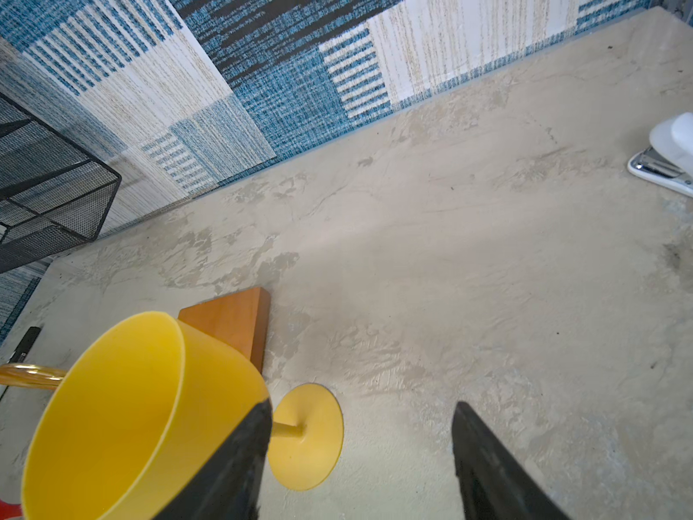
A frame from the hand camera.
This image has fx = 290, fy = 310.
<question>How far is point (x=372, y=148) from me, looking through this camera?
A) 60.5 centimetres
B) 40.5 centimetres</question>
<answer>B)</answer>
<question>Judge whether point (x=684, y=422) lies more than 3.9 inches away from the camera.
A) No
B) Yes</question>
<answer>B)</answer>
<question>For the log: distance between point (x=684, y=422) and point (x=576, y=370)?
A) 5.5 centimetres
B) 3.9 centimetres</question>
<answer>A)</answer>
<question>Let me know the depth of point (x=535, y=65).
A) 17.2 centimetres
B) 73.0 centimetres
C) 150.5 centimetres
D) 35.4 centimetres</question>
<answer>D)</answer>
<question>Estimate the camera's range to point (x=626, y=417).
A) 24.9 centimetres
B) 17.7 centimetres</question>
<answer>B)</answer>
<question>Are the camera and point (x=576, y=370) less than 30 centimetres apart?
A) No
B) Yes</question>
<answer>B)</answer>
